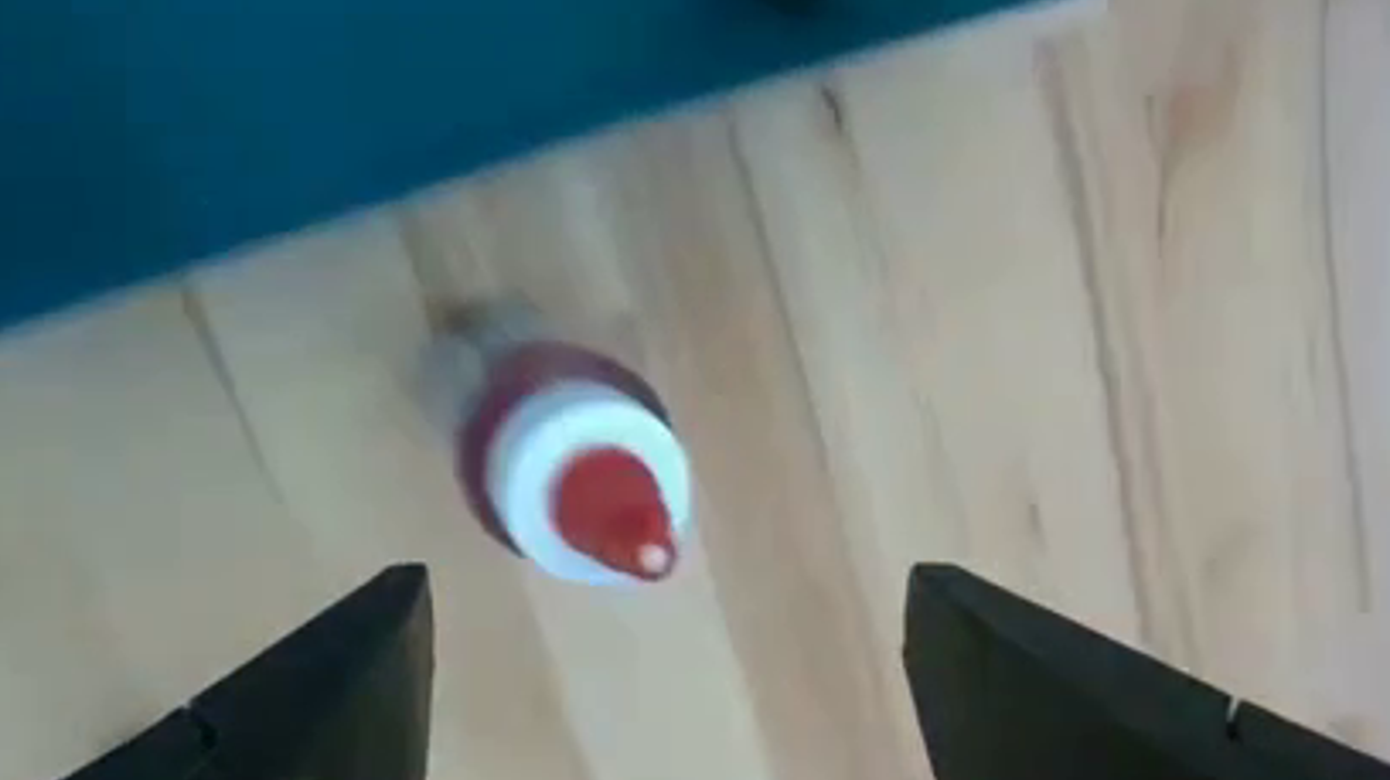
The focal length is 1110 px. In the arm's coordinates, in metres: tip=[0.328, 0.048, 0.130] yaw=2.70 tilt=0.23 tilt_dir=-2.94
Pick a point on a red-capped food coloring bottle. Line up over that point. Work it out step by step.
Red-capped food coloring bottle: at (577, 478)
Going straight down, the gripper lands at: (586, 480)
Error right in the image ~ -0.001 m
Error up in the image ~ 0.000 m
Image right, in the arm's axes = (cos(yaw), sin(yaw)) = (cos(2.70), sin(2.70)) = (-0.904, 0.427)
Image up, in the arm's axes = (-sin(yaw), cos(yaw)) = (-0.427, -0.904)
Move = error right * image right + error up * image up = -0.001 * (-0.904, 0.427) + 0.000 * (-0.427, -0.904) = (0.001, 0.000) m
Target = tip + move = (0.328, 0.048) + (0.001, 0.000) = (0.329, 0.048) m
Distance to move = sqrt(0.001**2 + 0.000**2) = 0.001 m
Lined up before moving (within 0.02 m)? 0.001 < 0.02, so yes
